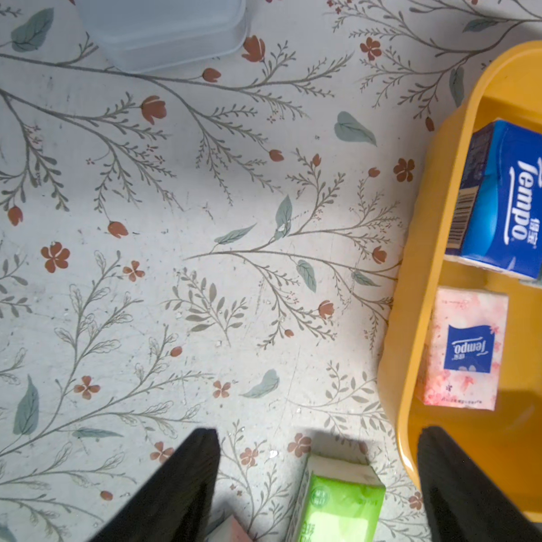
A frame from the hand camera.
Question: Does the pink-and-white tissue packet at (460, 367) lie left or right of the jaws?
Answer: It's right for the pink-and-white tissue packet at (460, 367).

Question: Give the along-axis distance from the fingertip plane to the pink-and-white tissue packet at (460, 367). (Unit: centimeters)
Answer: Roughly 8.7 centimeters ahead of the tips.

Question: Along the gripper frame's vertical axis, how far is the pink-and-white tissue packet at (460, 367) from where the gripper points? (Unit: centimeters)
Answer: Shift 5.3 centimeters down.

